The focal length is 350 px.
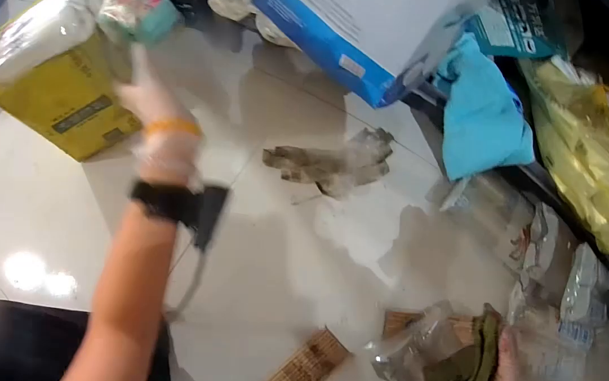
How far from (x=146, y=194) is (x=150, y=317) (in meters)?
0.121

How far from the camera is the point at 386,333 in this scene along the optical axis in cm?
57.1

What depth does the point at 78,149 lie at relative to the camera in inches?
25.47

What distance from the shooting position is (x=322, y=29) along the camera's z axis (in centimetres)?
46.0

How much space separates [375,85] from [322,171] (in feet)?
0.754

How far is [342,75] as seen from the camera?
49.9 centimetres

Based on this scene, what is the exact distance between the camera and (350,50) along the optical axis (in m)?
0.452

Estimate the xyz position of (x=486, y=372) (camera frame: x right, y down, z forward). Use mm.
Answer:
(214, 183, 306)

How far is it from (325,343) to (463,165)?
41.3cm

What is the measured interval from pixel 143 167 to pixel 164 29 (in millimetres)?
506

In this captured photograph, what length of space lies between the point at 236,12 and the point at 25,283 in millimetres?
772

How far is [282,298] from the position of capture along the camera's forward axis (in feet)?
2.027

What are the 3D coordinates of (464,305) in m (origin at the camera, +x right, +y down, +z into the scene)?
(0.312, 0.197, 0.575)

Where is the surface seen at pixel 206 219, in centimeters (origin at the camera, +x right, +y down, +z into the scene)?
(-10.1, 3.0, 35.0)

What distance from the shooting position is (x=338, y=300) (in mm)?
614

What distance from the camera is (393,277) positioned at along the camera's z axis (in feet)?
1.995

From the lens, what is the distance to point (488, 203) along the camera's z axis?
0.607 metres
